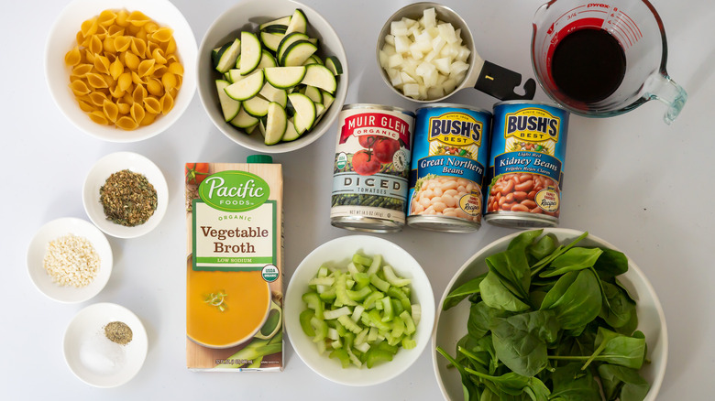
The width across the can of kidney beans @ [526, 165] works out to 6.5 centimetres.
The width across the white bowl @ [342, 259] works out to 13.6 centimetres.
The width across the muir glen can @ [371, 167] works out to 6.7 centimetres.
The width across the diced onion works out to 8.0 centimetres.
